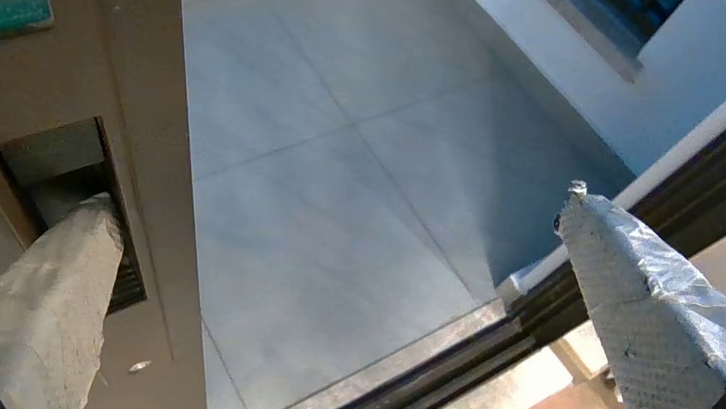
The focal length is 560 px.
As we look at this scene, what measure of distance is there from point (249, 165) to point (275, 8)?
23.49 inches

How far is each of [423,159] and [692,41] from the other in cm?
66.0

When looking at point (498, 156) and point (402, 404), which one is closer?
point (402, 404)

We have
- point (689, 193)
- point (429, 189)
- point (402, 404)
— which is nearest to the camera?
point (689, 193)

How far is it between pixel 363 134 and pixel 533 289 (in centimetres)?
60.8

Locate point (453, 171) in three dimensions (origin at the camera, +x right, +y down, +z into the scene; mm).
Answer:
(234, -91, 1550)

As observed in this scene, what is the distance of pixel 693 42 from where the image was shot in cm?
137.6

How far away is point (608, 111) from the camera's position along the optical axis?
1.61m

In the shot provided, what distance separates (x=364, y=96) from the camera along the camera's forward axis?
5.303 feet

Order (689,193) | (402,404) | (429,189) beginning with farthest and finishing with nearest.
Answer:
(429,189) → (402,404) → (689,193)

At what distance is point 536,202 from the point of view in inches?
61.23

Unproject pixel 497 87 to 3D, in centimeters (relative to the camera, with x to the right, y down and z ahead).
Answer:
(39.4, -35.1, 175.0)

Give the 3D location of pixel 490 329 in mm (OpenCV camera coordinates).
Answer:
(283, 284, 1285)

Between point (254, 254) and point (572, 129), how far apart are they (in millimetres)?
1011

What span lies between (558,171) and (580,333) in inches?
22.81

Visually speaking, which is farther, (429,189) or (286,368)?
(429,189)

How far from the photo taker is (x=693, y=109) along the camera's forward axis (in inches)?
56.39

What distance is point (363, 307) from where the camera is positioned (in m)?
1.28

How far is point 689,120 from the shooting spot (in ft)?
4.75

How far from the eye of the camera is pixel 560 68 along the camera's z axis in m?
1.68

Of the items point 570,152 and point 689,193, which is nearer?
point 689,193

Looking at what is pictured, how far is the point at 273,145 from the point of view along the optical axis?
1.46 meters

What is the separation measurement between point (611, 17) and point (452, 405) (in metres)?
1.08
